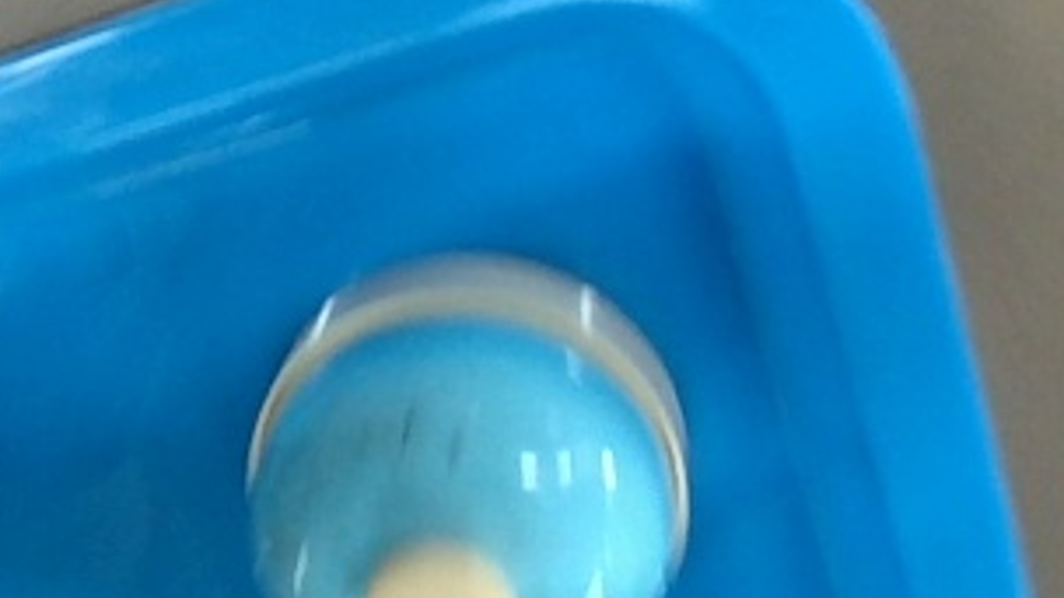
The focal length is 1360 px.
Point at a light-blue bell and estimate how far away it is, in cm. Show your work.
Position in the image: (470, 428)
Opposite edges: (254, 501), (684, 479)
Size in pixels = √((684 - 254)² + (501 - 479)²) = 431 px
Actual size ≈ 6.0 cm
Depth = focal length × actual size / size in pixels = 1360 × 6.0 / 431 = 18.9 cm
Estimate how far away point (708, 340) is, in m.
0.200
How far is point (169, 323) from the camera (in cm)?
21.2
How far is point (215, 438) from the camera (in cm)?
21.7
